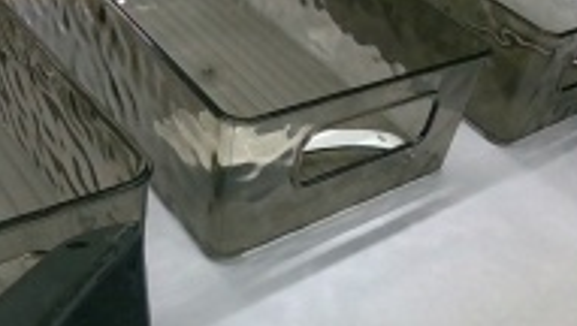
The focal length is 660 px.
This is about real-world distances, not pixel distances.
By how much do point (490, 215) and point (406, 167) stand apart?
2.10 inches

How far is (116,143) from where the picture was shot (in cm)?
22.7

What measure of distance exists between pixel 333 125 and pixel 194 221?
7.4 centimetres

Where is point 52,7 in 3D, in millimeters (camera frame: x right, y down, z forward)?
(-117, -78, 347)

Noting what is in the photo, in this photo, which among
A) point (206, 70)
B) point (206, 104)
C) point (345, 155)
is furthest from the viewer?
point (206, 70)

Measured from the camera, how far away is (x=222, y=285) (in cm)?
27.5

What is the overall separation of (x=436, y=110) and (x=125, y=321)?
9.62 inches

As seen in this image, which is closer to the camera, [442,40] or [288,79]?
[442,40]

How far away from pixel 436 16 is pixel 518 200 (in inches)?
4.26

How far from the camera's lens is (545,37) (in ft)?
1.129

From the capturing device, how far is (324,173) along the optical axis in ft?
0.950

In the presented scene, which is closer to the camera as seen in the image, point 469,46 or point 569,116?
point 469,46

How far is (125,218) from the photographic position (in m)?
0.209

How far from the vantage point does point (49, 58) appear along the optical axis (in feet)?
0.827

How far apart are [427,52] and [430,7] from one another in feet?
0.076

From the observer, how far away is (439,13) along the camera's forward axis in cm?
33.6

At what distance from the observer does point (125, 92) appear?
0.303 metres

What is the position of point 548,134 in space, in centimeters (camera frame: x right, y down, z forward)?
(16.6, -1.8, 40.7)

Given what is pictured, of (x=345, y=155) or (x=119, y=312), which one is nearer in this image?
(x=119, y=312)

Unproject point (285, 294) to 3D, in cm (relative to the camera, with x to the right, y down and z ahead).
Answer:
(-0.1, 5.6, 27.6)

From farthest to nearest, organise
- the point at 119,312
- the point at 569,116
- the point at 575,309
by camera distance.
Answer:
1. the point at 569,116
2. the point at 575,309
3. the point at 119,312

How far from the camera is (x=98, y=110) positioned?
0.231 meters

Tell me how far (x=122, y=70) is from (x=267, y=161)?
8.5 centimetres
